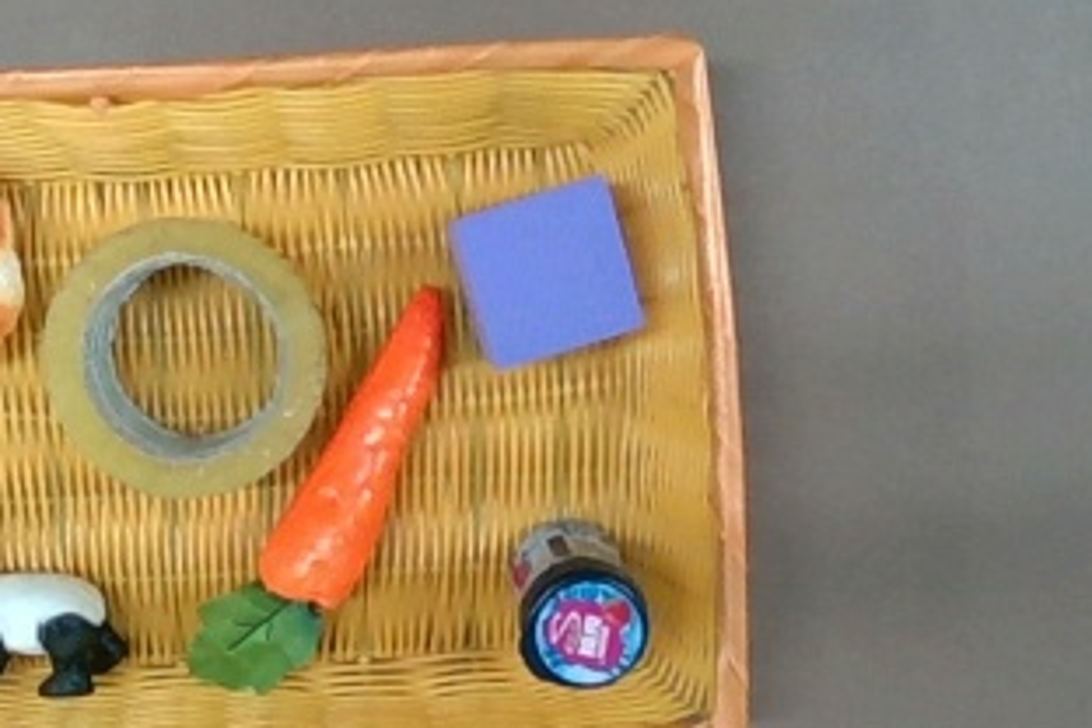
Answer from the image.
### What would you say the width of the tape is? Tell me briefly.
11.2cm wide.

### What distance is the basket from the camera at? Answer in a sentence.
It's about 56.5cm away.

